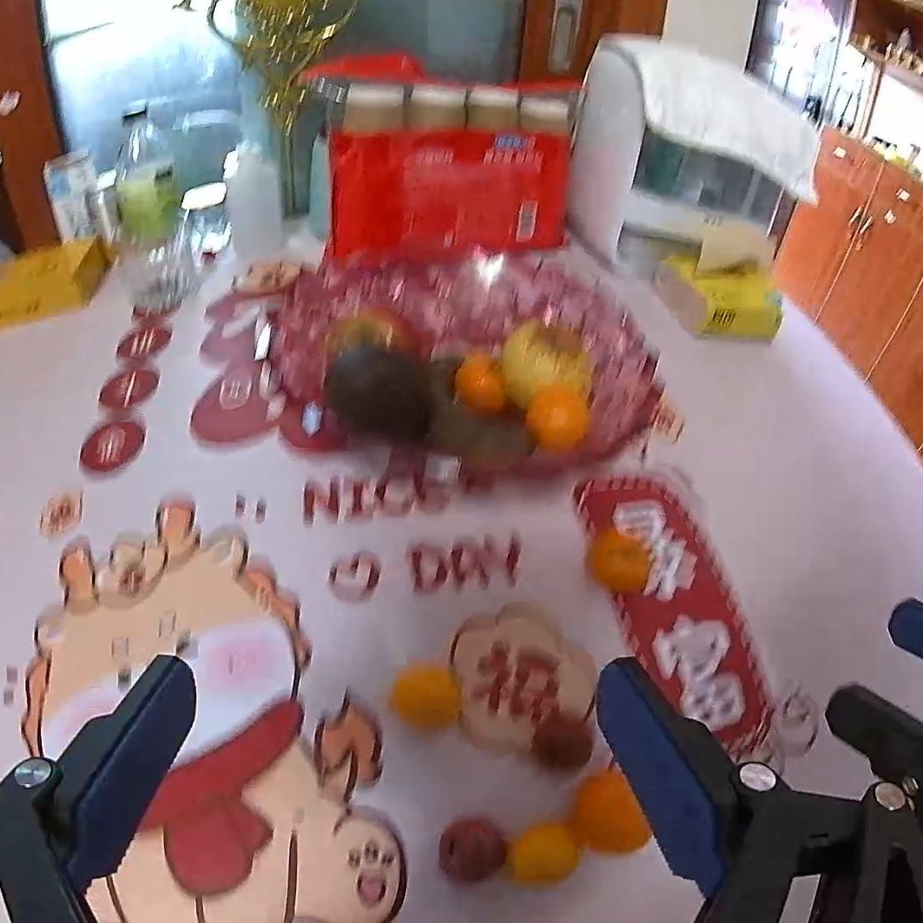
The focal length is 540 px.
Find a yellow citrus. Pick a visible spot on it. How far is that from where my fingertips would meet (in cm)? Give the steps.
Where the fingertips would meet: pixel (388, 656), depth ≈ 13.1 cm
Yellow citrus: pixel (425, 695), depth ≈ 23.7 cm
Ahead = object depth - fingertip depth = 23.7 - 13.1 = 10.6 cm
Right of the fingertips ≈ 1.7 cm
Down from the fingertips ≈ 4.8 cm
Straight-line distance = √(ahead² + right² + down²) = √(10.6² + 1.7² + 4.8²) = 11.8 cm
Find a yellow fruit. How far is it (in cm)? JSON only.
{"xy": [545, 852], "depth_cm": 19.2}
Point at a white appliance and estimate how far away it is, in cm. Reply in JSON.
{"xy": [680, 155], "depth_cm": 41.4}
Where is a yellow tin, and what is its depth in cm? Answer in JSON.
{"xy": [33, 290], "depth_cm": 45.5}
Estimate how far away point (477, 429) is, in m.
0.32
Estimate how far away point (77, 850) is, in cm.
5.7
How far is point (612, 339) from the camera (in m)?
0.36
